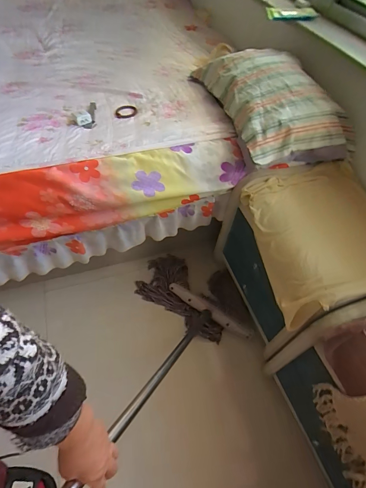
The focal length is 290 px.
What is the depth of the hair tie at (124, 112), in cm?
104.5
